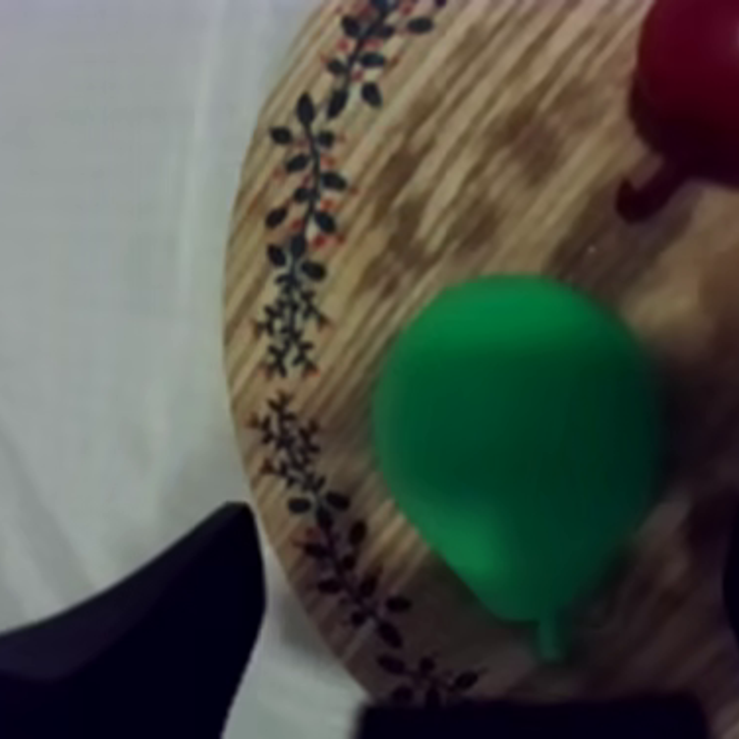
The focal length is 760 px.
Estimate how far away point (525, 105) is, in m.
0.199
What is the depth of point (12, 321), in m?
0.270
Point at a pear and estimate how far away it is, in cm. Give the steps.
Position in the image: (515, 443)
Edge pixels: (411, 322), (628, 539)
Size in the image = sqrt((628 - 411)^2 + (539 - 322)^2) = 307 px
Real size ≈ 6.8 cm
Distance from the camera = focal length * real size / size in the image = 760 * 6.8 / 307 = 16.8 cm
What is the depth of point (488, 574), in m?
0.170
